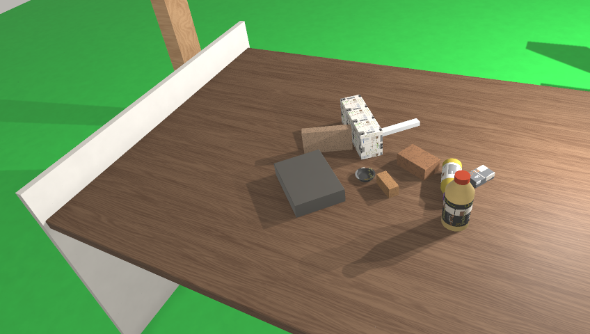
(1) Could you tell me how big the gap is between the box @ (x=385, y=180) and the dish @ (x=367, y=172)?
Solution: 1.0 centimeters.
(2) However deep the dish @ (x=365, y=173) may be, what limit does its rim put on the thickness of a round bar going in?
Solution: 4.1 centimeters.
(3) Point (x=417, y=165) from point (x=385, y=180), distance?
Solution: 9.1 centimeters.
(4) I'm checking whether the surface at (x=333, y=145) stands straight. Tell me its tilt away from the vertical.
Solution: 0 deg.
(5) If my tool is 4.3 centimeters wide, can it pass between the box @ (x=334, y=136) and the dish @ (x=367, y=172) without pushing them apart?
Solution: Yes.
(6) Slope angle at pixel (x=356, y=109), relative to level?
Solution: 0 deg.
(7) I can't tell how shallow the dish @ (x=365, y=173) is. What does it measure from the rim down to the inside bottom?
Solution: 0.8 centimeters.
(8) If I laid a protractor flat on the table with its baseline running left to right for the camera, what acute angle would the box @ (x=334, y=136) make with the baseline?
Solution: 1 deg.
